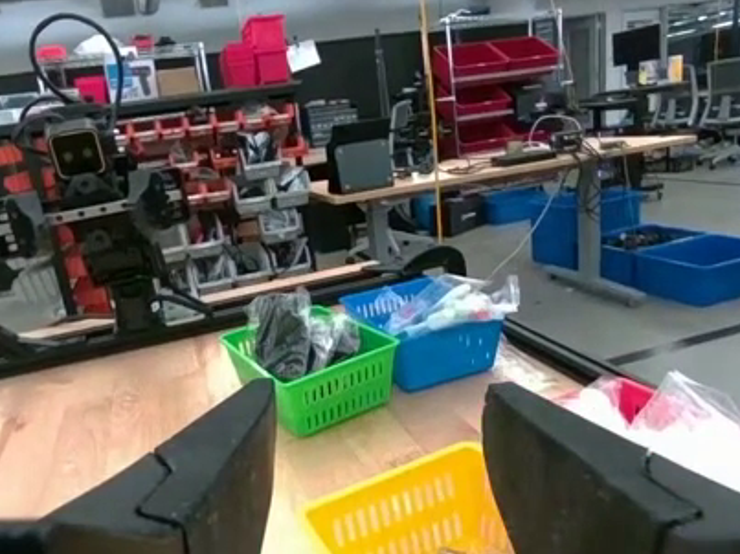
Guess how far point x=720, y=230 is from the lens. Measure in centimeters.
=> 399.1 cm
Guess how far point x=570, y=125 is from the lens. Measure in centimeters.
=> 309.2 cm
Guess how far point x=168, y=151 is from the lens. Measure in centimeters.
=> 222.9 cm
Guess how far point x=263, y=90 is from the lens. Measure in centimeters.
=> 224.1 cm
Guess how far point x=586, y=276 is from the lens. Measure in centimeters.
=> 327.5 cm
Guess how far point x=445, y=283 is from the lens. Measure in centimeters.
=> 56.0 cm
